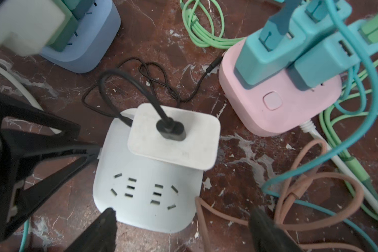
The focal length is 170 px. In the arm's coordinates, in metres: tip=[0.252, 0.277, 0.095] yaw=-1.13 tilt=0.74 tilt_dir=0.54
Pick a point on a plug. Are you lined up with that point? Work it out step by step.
Plug: pixel (175, 147)
Spot straight below the gripper: (184, 198)
Gap right in the image ≈ -0.002 m
Gap up in the image ≈ 0.036 m
Image right, in the arm's axes = (cos(yaw), sin(yaw)) = (cos(-1.13), sin(-1.13)) = (0.427, -0.904)
Image up, in the arm's axes = (-sin(yaw), cos(yaw)) = (0.904, 0.427)
Move = gap right · image right + gap up · image up = -0.002 · (0.427, -0.904) + 0.036 · (0.904, 0.427) = (0.032, 0.017) m
Target = tip + move = (0.252, 0.277) + (0.032, 0.017) = (0.284, 0.294) m
Distance to move = √(0.032² + 0.017²) = 0.036 m
Lined up (within 0.02 m)? 0.036 ≥ 0.02, so no
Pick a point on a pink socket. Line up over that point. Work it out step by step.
Pink socket: pixel (254, 107)
Spot straight below the gripper: (184, 198)
Gap right in the image ≈ 0.067 m
Gap up in the image ≈ 0.076 m
Image right, in the arm's axes = (cos(yaw), sin(yaw)) = (cos(-1.13), sin(-1.13)) = (0.427, -0.904)
Image up, in the arm's axes = (-sin(yaw), cos(yaw)) = (0.904, 0.427)
Move = gap right · image right + gap up · image up = 0.067 · (0.427, -0.904) + 0.076 · (0.904, 0.427) = (0.097, -0.028) m
Target = tip + move = (0.252, 0.277) + (0.097, -0.028) = (0.349, 0.249) m
Distance to move = √(0.097² + (-0.028)²) = 0.101 m
Already lined up (within 0.02 m)? 0.101 ≥ 0.02, so no
